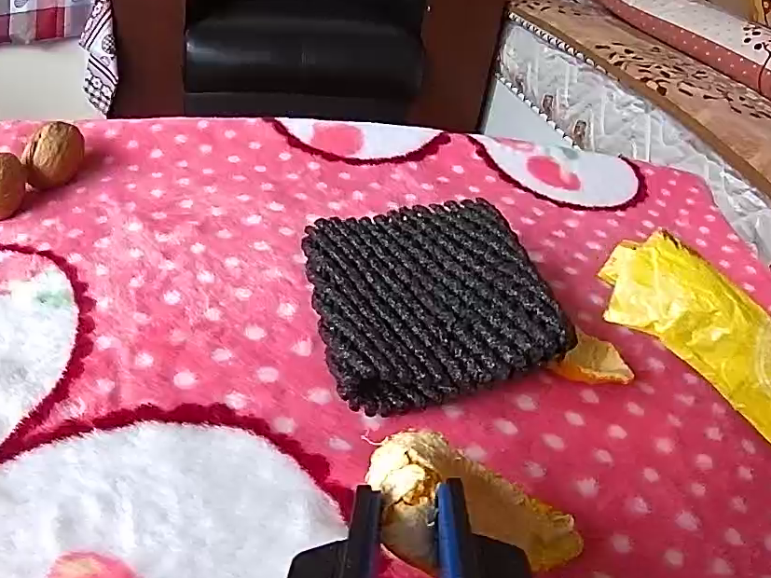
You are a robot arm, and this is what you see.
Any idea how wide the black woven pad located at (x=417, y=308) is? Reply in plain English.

I'd put it at 0.080 meters.

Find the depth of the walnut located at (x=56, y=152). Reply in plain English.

The camera is 0.240 meters from the walnut located at (x=56, y=152).

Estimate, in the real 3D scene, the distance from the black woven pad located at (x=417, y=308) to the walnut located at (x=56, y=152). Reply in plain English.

Around 0.207 meters.

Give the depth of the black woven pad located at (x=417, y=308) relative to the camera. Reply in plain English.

Roughly 0.195 meters.

